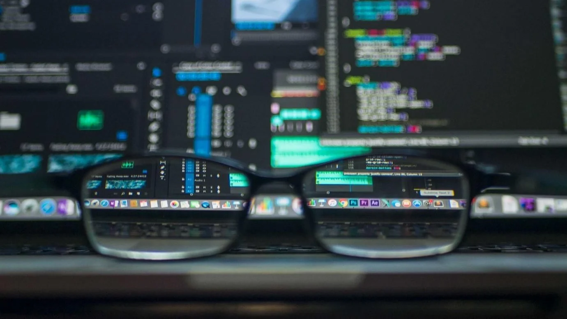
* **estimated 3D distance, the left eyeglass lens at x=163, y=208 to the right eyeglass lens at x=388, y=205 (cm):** 8
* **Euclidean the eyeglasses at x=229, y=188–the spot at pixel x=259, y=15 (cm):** 9
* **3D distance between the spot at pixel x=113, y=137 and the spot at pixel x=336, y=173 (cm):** 10
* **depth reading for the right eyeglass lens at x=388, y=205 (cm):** 13
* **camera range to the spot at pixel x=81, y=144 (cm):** 16
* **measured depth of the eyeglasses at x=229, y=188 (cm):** 13
